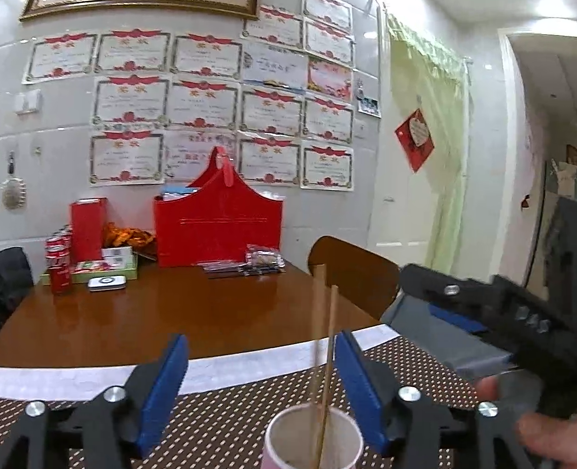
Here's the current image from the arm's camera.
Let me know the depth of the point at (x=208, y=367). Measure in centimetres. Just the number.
39.8
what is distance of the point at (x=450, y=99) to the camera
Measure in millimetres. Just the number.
1568
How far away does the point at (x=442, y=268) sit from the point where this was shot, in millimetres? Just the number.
1950
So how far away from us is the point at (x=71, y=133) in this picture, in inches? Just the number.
28.8
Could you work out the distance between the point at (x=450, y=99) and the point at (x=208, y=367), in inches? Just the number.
80.2
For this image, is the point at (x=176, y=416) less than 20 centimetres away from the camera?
No
